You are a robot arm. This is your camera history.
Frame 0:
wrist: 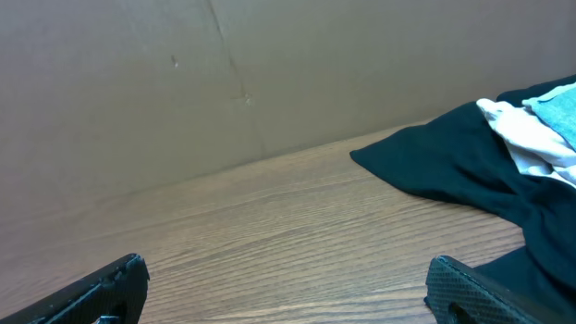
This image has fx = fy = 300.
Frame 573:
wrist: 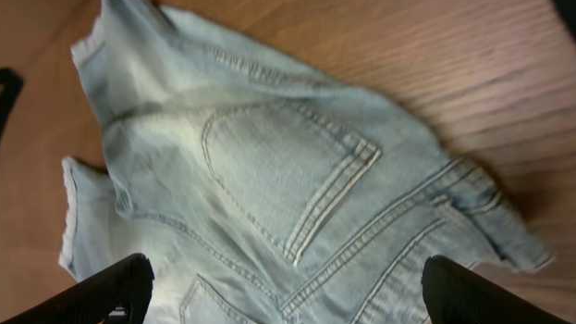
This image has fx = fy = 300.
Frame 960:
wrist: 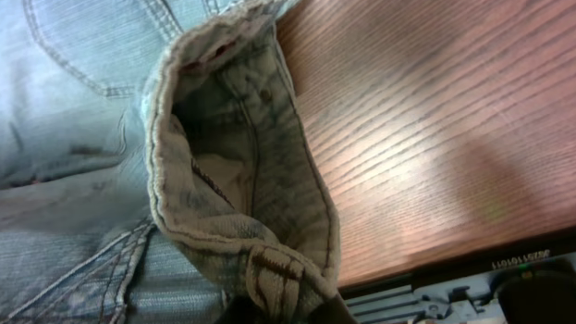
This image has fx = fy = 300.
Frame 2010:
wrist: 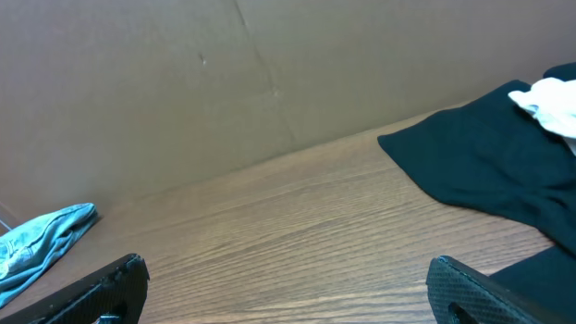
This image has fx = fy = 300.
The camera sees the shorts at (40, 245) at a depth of 595 millimetres.
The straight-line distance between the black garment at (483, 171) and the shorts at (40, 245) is 788 millimetres.
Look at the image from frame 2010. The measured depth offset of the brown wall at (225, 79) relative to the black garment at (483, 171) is 215 millimetres.
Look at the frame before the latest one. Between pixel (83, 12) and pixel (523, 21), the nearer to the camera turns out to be pixel (523, 21).
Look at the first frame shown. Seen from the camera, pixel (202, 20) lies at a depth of 524 millimetres.
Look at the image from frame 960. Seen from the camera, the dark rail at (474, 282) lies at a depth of 257 millimetres.
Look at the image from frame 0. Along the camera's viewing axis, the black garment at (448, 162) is 429 millimetres out.
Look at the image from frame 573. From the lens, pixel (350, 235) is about 229 millimetres away.
